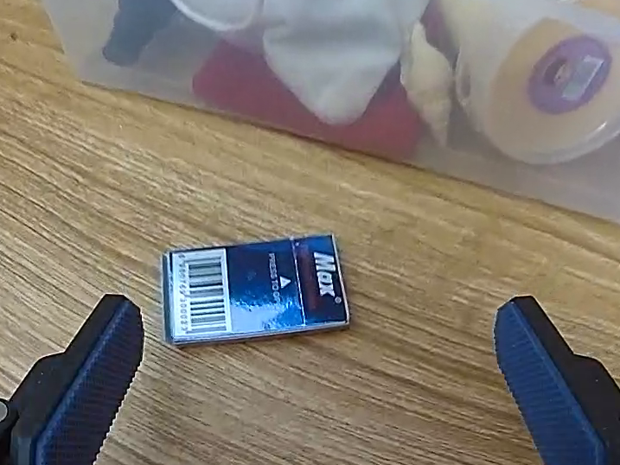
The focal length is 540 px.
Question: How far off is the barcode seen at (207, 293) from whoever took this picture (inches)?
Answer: approximately 5.4 inches

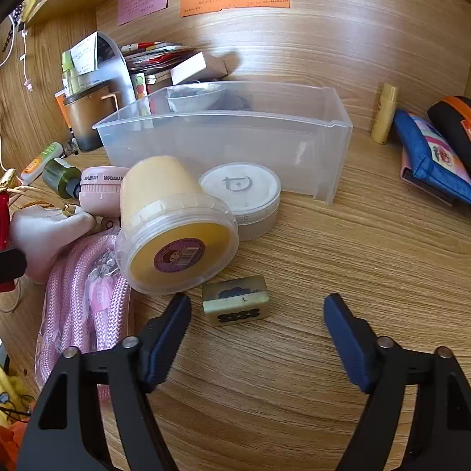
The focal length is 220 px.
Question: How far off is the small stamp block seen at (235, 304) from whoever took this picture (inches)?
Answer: approximately 4.3 inches

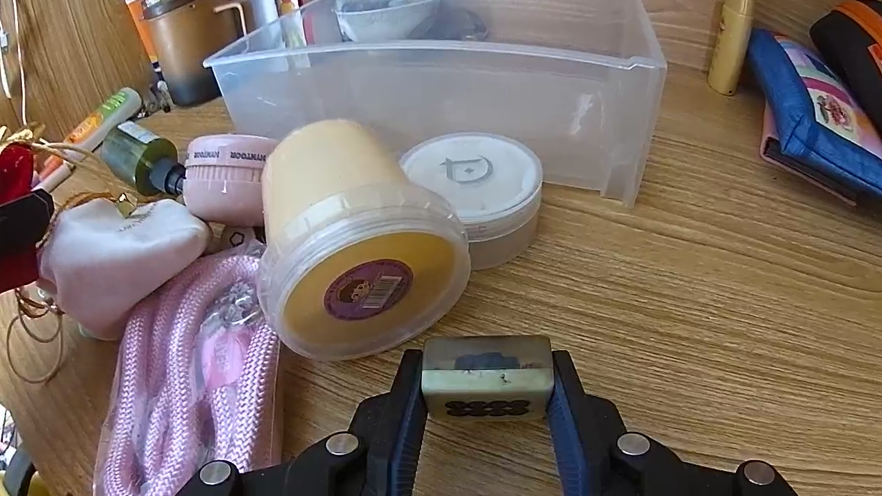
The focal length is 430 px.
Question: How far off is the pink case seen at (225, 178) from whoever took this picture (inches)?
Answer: approximately 6.1 inches

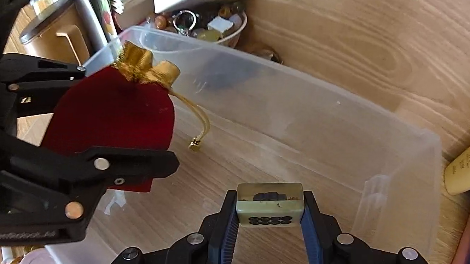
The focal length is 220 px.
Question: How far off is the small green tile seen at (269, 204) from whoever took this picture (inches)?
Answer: approximately 4.2 inches

